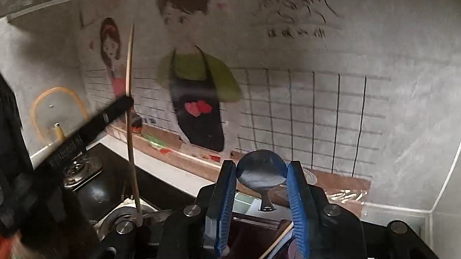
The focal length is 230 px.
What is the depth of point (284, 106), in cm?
39.4
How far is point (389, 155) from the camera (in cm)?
33.3
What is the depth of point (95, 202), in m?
0.494
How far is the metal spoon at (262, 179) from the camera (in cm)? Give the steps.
True size ≈ 2.5 cm
Opposite edges: (250, 189), (285, 163)
Size in the image = √((285 - 250)² + (189 - 163)²) = 44 px
Depth = focal length · true size / size in the image = 230 · 2.5 / 44 = 13.1 cm
